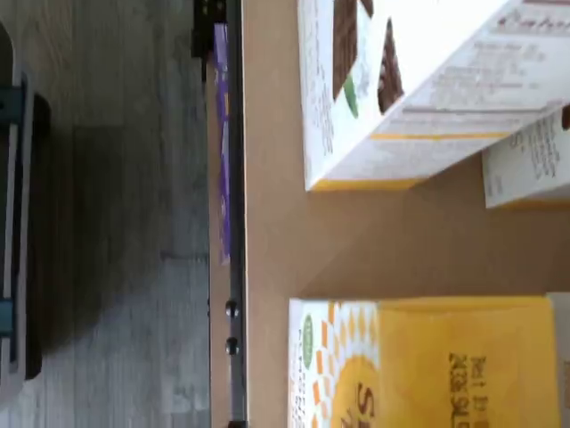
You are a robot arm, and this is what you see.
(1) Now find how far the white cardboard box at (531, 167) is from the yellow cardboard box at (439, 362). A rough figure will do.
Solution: 15 centimeters or so.
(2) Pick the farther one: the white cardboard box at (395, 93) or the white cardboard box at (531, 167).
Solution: The white cardboard box at (531, 167) is more distant.
